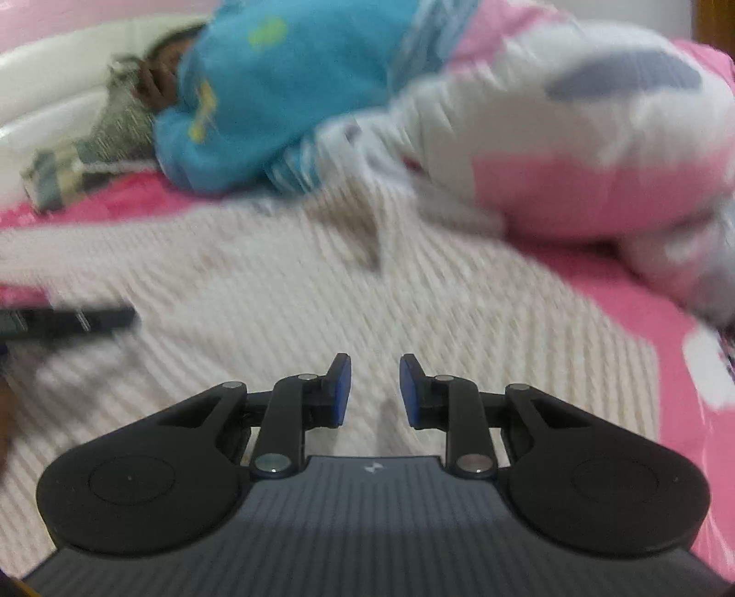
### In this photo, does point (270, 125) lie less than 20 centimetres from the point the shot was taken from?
No.

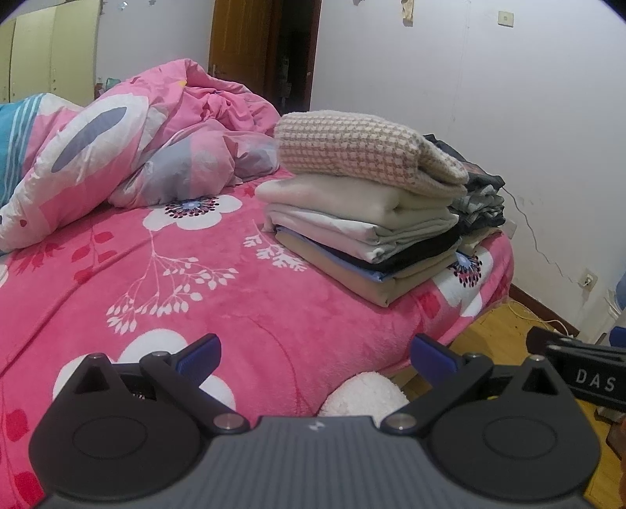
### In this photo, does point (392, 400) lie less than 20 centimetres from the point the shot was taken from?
No.

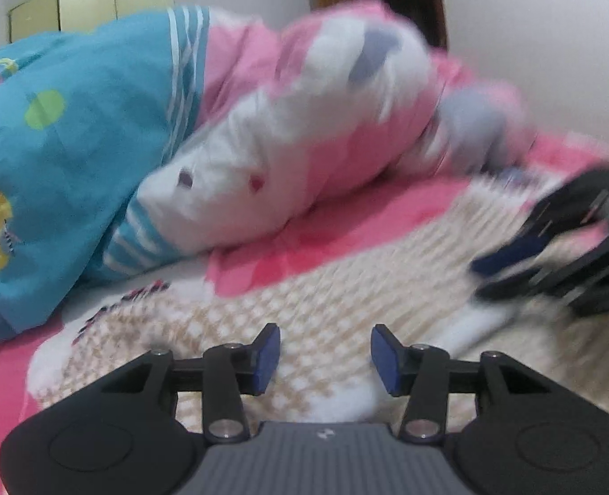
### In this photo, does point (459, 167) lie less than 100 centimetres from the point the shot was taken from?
Yes.

